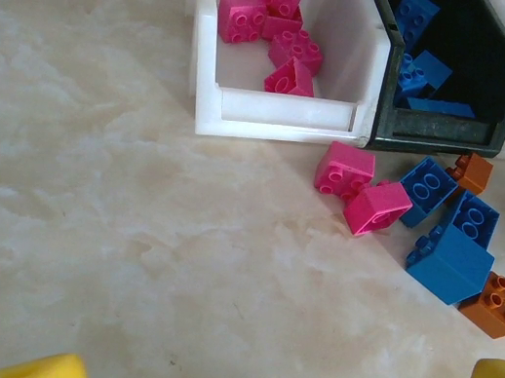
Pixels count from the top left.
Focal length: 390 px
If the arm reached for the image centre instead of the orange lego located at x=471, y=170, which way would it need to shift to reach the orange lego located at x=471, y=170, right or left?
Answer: right
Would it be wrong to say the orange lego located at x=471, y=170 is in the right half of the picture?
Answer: no
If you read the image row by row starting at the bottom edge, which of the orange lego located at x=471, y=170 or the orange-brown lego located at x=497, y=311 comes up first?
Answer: the orange-brown lego
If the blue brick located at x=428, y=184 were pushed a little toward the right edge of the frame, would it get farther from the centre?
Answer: yes
